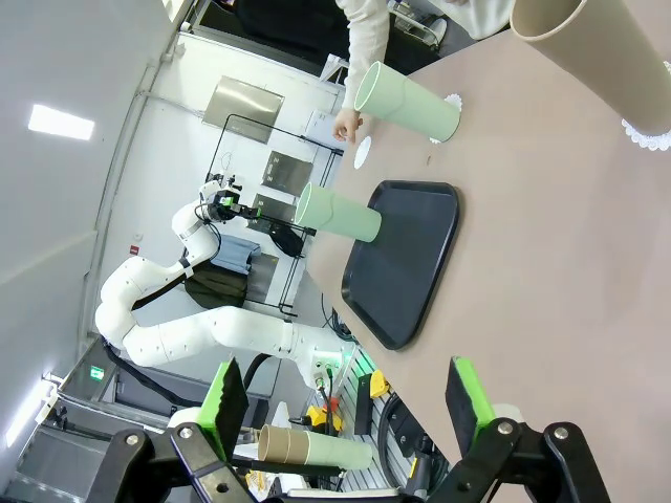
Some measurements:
What's the distance from my viewpoint to the surface at <124, 157>? I need it in feet.
about 11.8 feet
I want to know how far the surface at <143, 255> is from the surface at <340, 298>. I need it in feet.
about 12.8 feet
I want to know how far the surface at <187, 19> is from the surface at <492, 134>. I need it in feet.
about 14.9 feet
Tell which is farther away: the surface at <492, 134> or the surface at <340, 298>.
the surface at <340, 298>
How far is the surface at <84, 113> from me, looking through this camera? I need it in feet.
about 7.9 feet
Do you think the surface at <143, 255> or the surface at <70, 266> is closer to the camera?
the surface at <70, 266>
How much distance separates the camera from the surface at <187, 19>? I need it in feet.
about 11.7 feet
